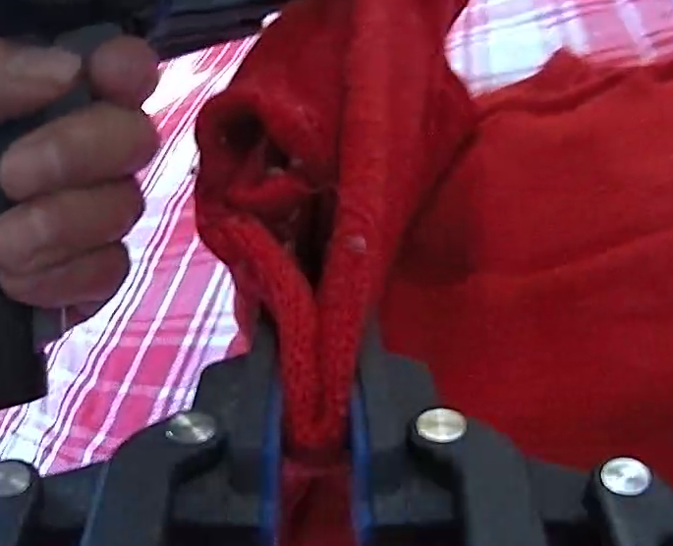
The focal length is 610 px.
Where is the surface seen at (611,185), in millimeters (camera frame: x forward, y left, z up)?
(223, -111, 32)

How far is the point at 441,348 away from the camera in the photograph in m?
0.21

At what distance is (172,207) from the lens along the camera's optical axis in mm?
504

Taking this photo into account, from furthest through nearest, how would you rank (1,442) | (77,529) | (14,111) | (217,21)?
(1,442), (217,21), (14,111), (77,529)

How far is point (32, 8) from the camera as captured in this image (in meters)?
0.12

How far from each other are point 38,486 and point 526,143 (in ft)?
0.81

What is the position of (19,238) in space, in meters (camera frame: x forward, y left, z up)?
(0.135, 0.078, 0.006)

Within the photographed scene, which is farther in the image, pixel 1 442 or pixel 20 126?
pixel 1 442

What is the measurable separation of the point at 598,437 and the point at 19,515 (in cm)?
15.3

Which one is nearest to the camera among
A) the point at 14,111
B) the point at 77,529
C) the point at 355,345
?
the point at 77,529

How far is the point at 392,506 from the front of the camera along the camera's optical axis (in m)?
0.08

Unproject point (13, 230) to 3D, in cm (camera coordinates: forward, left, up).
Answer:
(13.5, 8.0, 0.8)

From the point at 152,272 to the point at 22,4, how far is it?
0.34 m

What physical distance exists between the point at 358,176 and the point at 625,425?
11.0cm

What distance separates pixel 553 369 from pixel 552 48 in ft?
0.78

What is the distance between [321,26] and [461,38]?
0.28 meters

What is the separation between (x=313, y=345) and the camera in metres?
0.11

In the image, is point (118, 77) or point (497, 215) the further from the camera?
point (497, 215)

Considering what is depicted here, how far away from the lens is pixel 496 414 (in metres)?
0.18

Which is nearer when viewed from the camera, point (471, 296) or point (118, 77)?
point (118, 77)

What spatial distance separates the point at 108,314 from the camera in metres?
0.44

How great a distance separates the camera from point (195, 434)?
0.276ft

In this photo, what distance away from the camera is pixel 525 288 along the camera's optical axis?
21.0cm
